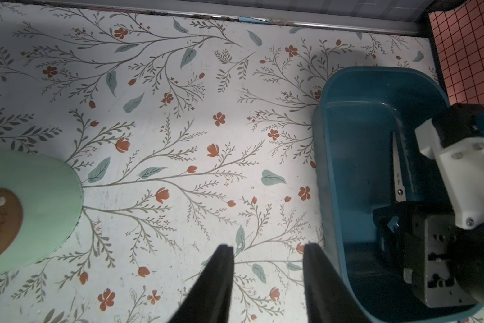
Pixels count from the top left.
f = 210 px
What is the current distance between the fingertips and the green cup near column 32, row 192?
8.4 inches

